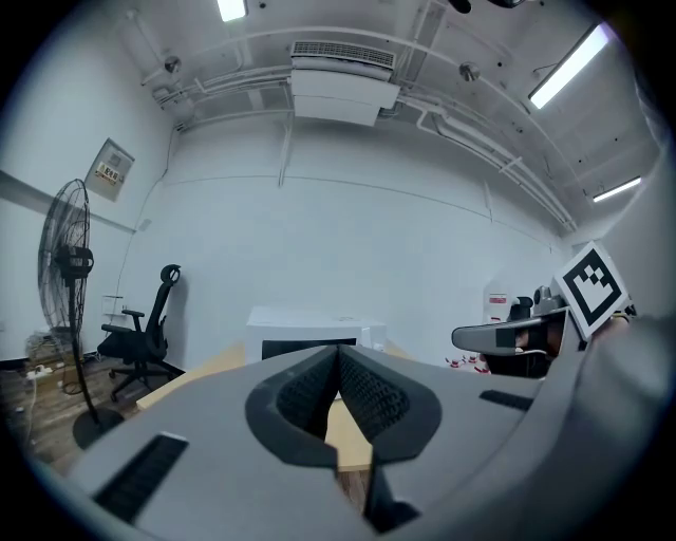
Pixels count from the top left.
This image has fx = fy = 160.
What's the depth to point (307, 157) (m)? 1.61m, roughly.
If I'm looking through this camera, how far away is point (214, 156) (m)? Point (214, 156) sits about 1.50m away.
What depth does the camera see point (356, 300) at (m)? The camera is 1.41m from point (356, 300).
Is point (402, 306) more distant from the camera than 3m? no
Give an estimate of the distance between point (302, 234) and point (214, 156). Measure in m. Somewhere around 1.67m.
